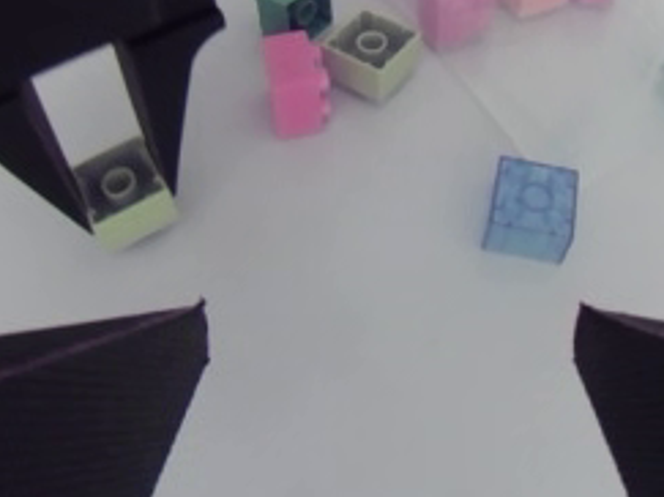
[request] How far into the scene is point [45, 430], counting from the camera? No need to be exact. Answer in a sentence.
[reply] Point [45, 430] appears at a camera distance of 6 centimeters.
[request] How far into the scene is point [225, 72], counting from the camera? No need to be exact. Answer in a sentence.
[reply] Point [225, 72] appears at a camera distance of 28 centimeters.
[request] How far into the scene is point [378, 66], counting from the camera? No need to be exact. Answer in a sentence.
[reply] Point [378, 66] appears at a camera distance of 26 centimeters.
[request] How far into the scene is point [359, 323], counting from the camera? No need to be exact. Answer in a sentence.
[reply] Point [359, 323] appears at a camera distance of 22 centimeters.
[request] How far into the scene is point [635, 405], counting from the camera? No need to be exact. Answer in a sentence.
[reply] Point [635, 405] appears at a camera distance of 8 centimeters.
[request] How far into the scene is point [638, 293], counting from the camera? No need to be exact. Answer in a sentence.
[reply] Point [638, 293] appears at a camera distance of 21 centimeters.
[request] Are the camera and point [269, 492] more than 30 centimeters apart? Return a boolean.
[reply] False
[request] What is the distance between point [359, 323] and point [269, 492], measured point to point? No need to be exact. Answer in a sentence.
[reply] The segment joining point [359, 323] and point [269, 492] has a length of 7 centimeters.
